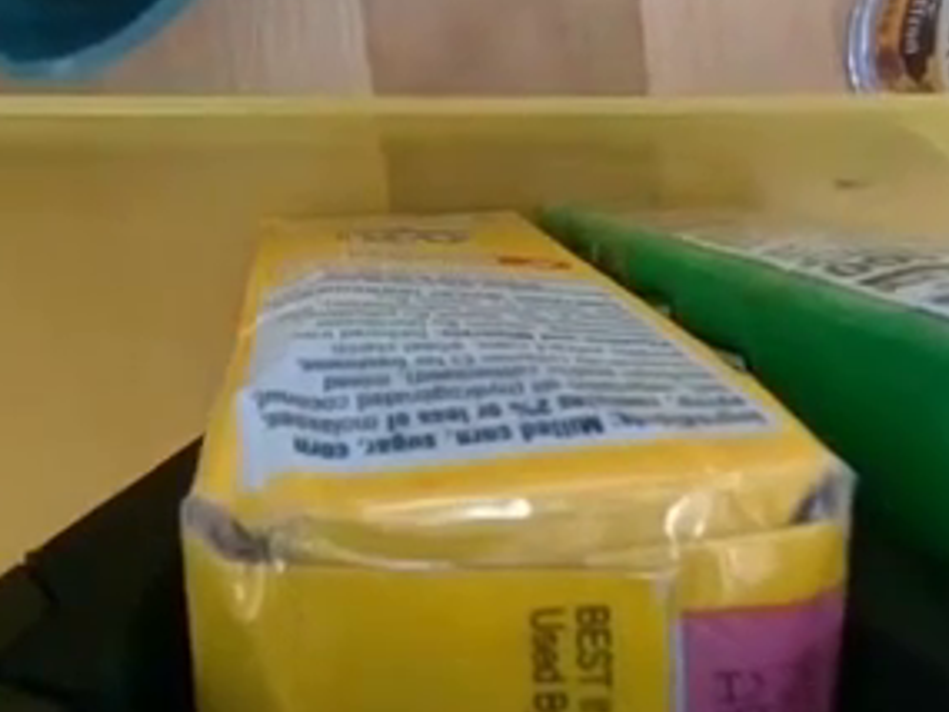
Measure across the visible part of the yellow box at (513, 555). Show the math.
Physical size ~ 3.9 cm
Edge pixels: (184, 555), (847, 555)
Size in pixels = 847 - 184 = 663 px
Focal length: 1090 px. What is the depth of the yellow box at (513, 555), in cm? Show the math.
Distance = focal length * physical size / size in pixels = 1090 * 3.9 / 663 = 6.4 cm
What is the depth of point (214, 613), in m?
0.06
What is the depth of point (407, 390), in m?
0.08
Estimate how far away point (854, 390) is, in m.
0.09
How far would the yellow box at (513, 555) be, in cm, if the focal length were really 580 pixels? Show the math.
Distance = focal length * physical size / size in pixels = 580 * 3.9 / 663 = 3.4 cm
